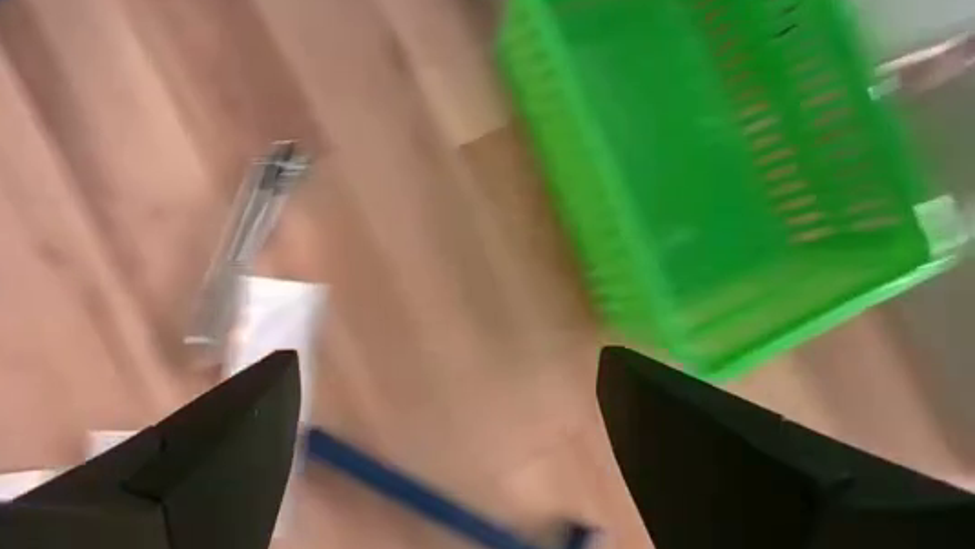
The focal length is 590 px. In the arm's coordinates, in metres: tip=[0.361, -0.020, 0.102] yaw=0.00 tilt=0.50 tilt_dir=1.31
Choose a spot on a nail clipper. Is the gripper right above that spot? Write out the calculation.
Nail clipper: pixel (243, 239)
Spot straight below the gripper: (388, 353)
Error right in the picture ≈ -0.053 m
Error up in the picture ≈ 0.040 m
Picture right, in the arm's axes = (cos(yaw), sin(yaw)) = (cos(0.00), sin(0.00)) = (1.000, 0.000)
Picture up, in the arm's axes = (-sin(yaw), cos(yaw)) = (0.000, 1.000)
Move = error right * picture right + error up * picture up = -0.053 * (1.000, 0.000) + 0.040 * (0.000, 1.000) = (-0.053, 0.040) m
Target = tip + move = (0.361, -0.020) + (-0.053, 0.040) = (0.308, 0.020) m
Distance to move = sqrt((-0.053)^2 + 0.040^2) = 0.066 m
Lined up (within 0.02 m)? 0.066 >= 0.02, so no
